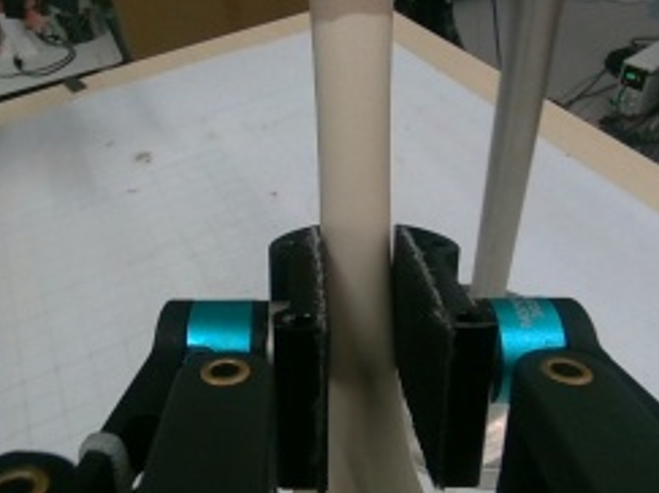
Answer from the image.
[request] For this image, determine the depth of the spot at column 513, row 41. Round it.
[reply] Approx. 0.22 m
[request] depth of the spot at column 180, row 14
Round it.
[reply] Approx. 2.00 m
[request] distance camera the spot at column 50, row 1
Round it.
[reply] Approx. 0.53 m
[request] Compare the depth of the spot at column 459, row 6 and the spot at column 638, row 407; which is closer to the camera?
[reply] The spot at column 638, row 407
[request] Find the difference in distance from the camera, the spot at column 44, row 250 versus the spot at column 397, row 250. Round it.
[reply] Approx. 0.38 m
[request] What is the distance between the spot at column 459, row 6 and the spot at column 180, row 14, measured point to point? Round it.
[reply] Approx. 1.10 m
[request] Kindly provide the distance between the spot at column 397, row 250 and the spot at column 50, row 1. Round it.
[reply] Approx. 0.54 m
